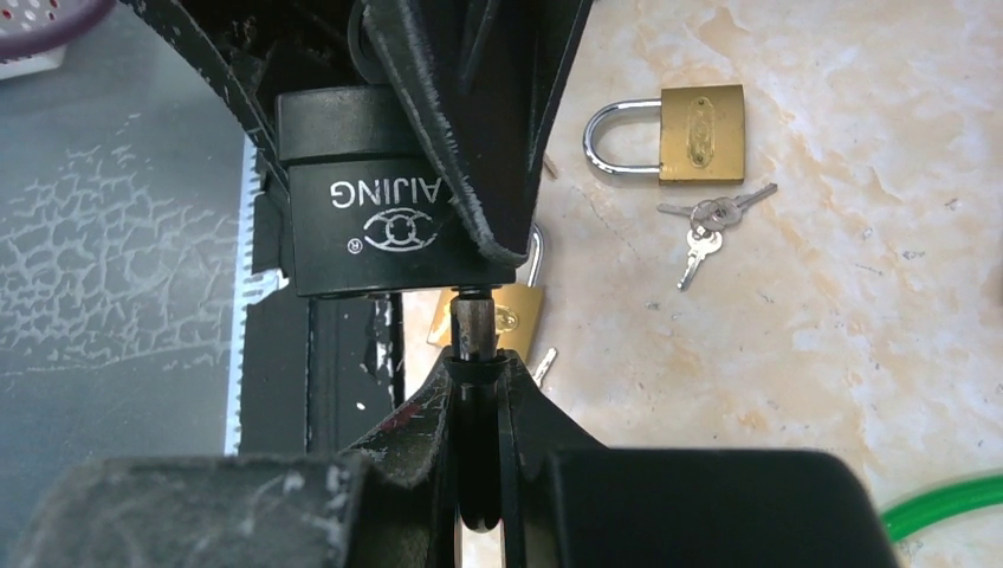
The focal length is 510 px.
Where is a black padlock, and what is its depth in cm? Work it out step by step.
Position in the image: (381, 237)
Edges: (386, 87), (402, 289)
Apparent span = √((402 − 386)² + (289 − 87)²) = 203 px
Actual span ≈ 4.4 cm
Depth = focal length × actual span ÷ apparent span = 510 × 4.4 ÷ 203 = 11.1 cm
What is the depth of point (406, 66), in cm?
9.6
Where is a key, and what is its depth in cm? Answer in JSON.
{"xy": [705, 245], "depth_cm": 31.4}
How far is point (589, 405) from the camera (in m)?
0.308
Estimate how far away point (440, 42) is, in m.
0.098
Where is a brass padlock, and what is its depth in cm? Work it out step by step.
Position in the image: (701, 142)
Edges: (583, 136), (744, 134)
Apparent span = √((744 − 583)² + (136 − 134)²) = 161 px
Actual span ≈ 9.9 cm
Depth = focal length × actual span ÷ apparent span = 510 × 9.9 ÷ 161 = 31.4 cm
